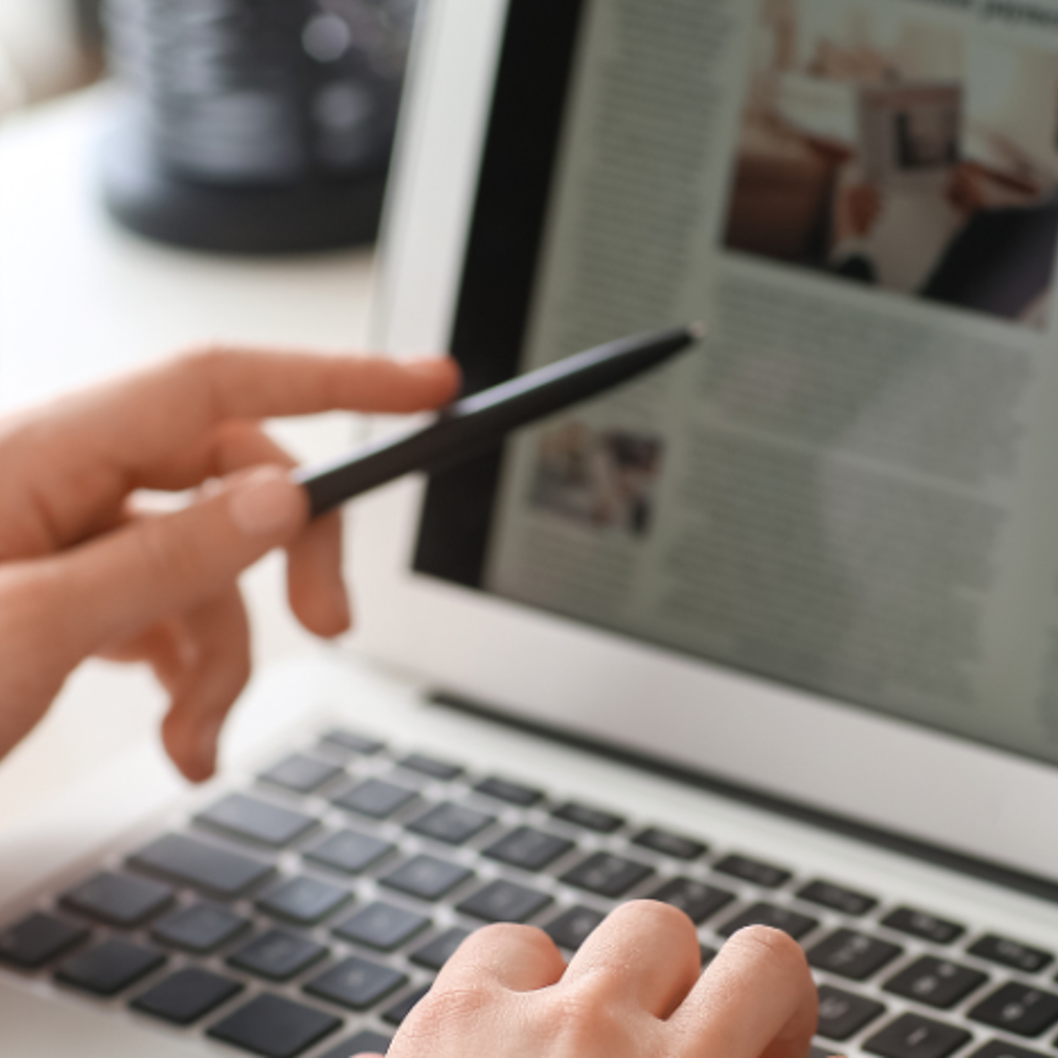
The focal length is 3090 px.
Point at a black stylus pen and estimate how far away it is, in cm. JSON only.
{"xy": [495, 415], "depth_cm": 51.4}
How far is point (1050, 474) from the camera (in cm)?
50.0
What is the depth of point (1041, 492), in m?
0.501
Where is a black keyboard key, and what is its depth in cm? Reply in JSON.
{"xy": [202, 866], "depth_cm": 50.3}
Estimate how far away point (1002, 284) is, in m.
0.502
